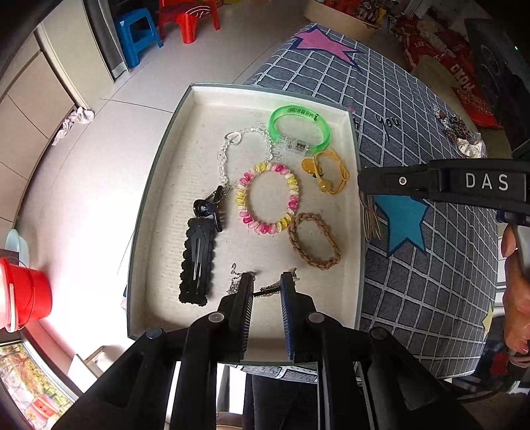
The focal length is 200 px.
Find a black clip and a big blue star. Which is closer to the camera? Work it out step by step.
Black clip: at (205, 208), depth ≈ 17.5 cm
Big blue star: at (403, 212), depth ≈ 23.6 cm
Comparison: 17.5 < 23.6
Closer: black clip
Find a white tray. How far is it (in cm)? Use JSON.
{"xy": [185, 173], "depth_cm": 20.0}
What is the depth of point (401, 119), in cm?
28.7
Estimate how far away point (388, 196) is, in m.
0.236
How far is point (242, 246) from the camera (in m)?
0.190
